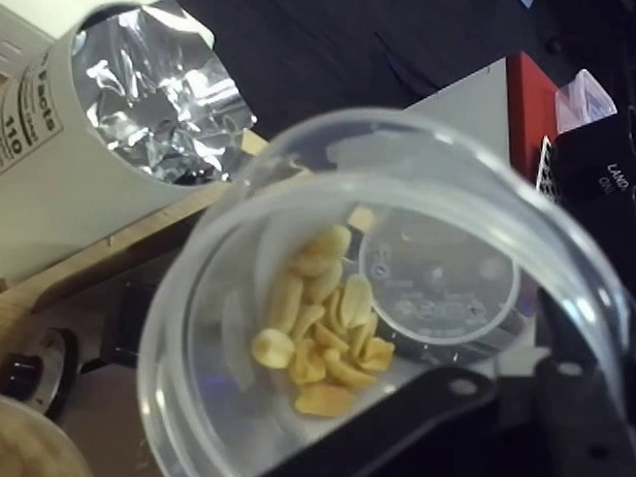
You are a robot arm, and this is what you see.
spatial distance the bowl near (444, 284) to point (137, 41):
15.6 centimetres
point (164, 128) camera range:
27.0 centimetres
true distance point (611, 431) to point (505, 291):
7.0 centimetres
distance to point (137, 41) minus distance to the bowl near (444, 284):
10.2 centimetres
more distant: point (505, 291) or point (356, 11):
Point (356, 11)
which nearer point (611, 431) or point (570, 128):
Point (611, 431)
